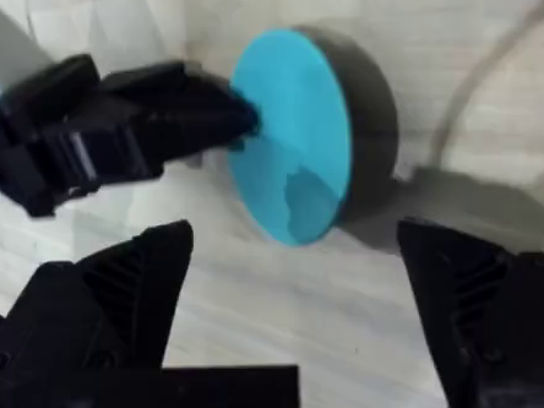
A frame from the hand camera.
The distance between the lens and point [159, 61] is 32cm.
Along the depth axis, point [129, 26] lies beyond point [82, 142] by 10cm.
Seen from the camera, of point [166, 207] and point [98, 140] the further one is point [166, 207].
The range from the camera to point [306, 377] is 32cm.
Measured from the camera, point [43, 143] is 24cm away.
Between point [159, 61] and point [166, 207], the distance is 11cm.
